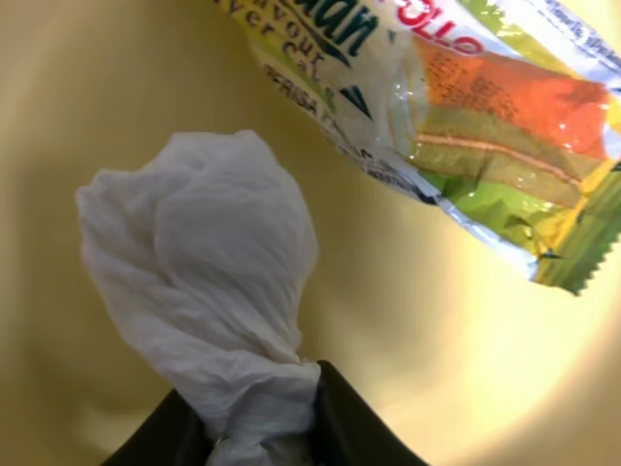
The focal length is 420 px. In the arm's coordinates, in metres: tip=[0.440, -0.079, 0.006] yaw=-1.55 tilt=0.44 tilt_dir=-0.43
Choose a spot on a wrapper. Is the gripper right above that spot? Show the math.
Wrapper: at (480, 102)
Spot straight below the gripper: (254, 382)
Offset right in the picture ≈ 0.048 m
Offset up in the picture ≈ 0.063 m
Picture right, in the arm's axes = (cos(yaw), sin(yaw)) = (cos(-1.55), sin(-1.55)) = (0.021, -1.000)
Picture up, in the arm's axes = (-sin(yaw), cos(yaw)) = (1.000, 0.021)
Move = offset right · picture right + offset up · picture up = 0.048 · (0.021, -1.000) + 0.063 · (1.000, 0.021) = (0.064, -0.047) m
Target = tip + move = (0.440, -0.079) + (0.064, -0.047) = (0.504, -0.126) m
Length of the move = √(0.064² + (-0.047)²) = 0.079 m
Lined up (within 0.02 m)? 0.079 ≥ 0.02, so no
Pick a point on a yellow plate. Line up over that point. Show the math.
Yellow plate: at (20, 92)
Spot straight below the gripper: (254, 382)
Offset right in the picture ≈ -0.047 m
Offset up in the picture ≈ 0.061 m
Picture right, in the arm's axes = (cos(yaw), sin(yaw)) = (cos(-1.55), sin(-1.55)) = (0.021, -1.000)
Picture up, in the arm's axes = (-sin(yaw), cos(yaw)) = (1.000, 0.021)
Move = offset right · picture right + offset up · picture up = -0.047 · (0.021, -1.000) + 0.061 · (1.000, 0.021) = (0.060, 0.048) m
Target = tip + move = (0.440, -0.079) + (0.060, 0.048) = (0.500, -0.031) m
Length of the move = √(0.060² + 0.048²) = 0.077 m
Lined up before the move (within 0.02 m)? 0.077 ≥ 0.02, so no
